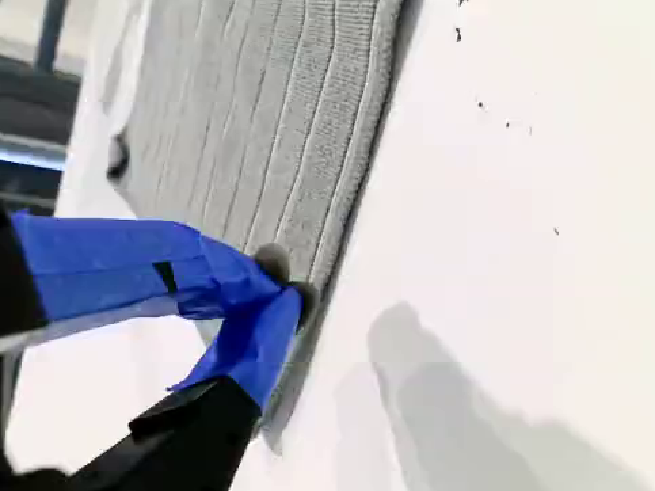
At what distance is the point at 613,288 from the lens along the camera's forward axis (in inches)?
4.15

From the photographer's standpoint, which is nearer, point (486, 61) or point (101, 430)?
point (486, 61)

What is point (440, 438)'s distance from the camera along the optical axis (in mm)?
137

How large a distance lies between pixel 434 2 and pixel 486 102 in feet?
0.12

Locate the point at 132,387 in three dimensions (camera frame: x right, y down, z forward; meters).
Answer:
(-0.100, 0.072, 0.318)

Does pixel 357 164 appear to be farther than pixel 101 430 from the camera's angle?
No

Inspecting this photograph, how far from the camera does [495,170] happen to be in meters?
0.13

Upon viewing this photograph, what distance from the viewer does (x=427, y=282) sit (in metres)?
0.14

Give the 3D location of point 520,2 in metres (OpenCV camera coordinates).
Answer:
(0.041, -0.052, 0.130)

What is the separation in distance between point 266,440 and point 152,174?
20.7 cm

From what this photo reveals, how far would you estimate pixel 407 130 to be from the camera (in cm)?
15.8

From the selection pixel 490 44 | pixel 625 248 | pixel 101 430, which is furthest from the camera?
pixel 101 430

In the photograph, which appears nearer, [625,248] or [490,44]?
[625,248]

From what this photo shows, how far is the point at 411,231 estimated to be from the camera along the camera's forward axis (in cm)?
15.2

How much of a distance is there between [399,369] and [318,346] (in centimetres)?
3.8

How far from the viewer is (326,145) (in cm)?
18.8

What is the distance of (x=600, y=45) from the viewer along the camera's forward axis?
11.3 centimetres

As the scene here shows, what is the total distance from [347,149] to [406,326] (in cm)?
5.7

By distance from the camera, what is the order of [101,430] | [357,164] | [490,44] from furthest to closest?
1. [101,430]
2. [357,164]
3. [490,44]

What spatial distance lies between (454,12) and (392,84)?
26 millimetres

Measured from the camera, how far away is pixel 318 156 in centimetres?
19.1

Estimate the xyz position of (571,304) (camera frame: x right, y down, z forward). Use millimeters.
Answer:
(45, 11, 112)
